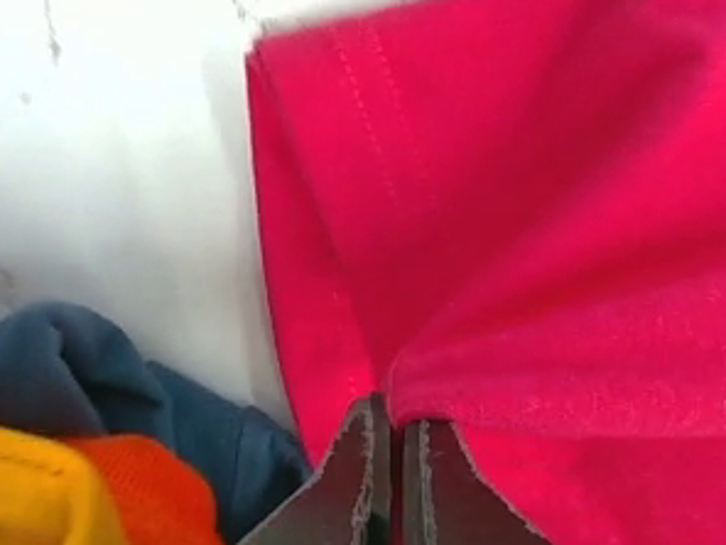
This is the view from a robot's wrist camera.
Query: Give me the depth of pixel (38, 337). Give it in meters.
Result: 0.166 m
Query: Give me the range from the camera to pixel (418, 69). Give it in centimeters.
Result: 19.3 cm
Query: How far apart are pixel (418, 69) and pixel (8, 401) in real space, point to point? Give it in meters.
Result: 0.099 m
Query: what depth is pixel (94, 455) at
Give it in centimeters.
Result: 16.5 cm
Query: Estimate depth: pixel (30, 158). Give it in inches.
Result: 8.1 in
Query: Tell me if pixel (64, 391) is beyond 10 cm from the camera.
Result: yes
